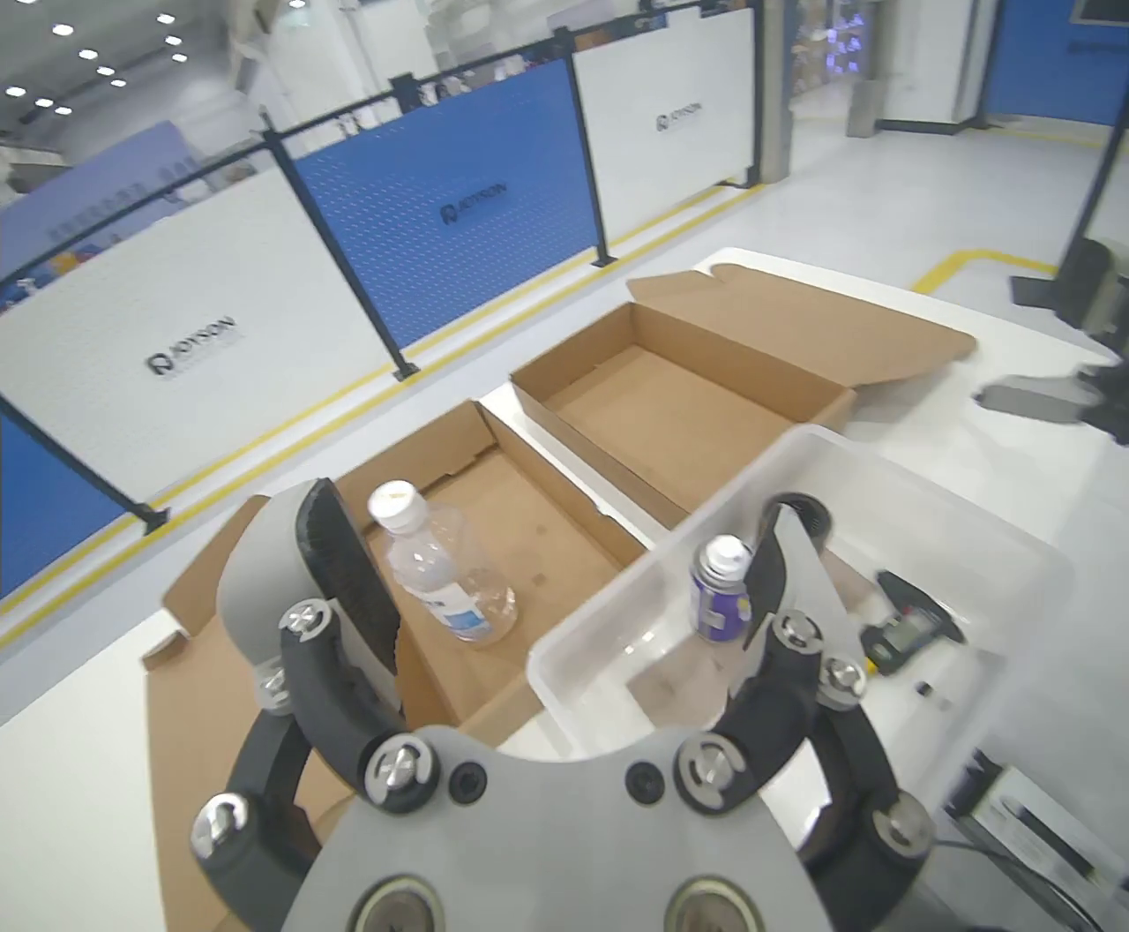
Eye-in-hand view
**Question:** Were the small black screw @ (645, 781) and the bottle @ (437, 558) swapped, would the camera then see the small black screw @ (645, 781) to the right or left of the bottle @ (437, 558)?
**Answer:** left

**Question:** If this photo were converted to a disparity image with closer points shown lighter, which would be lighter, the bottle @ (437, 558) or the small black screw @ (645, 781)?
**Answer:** the small black screw

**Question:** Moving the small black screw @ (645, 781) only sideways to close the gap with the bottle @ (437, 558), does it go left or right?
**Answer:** left

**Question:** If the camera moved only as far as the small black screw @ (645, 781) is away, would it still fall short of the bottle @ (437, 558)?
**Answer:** yes

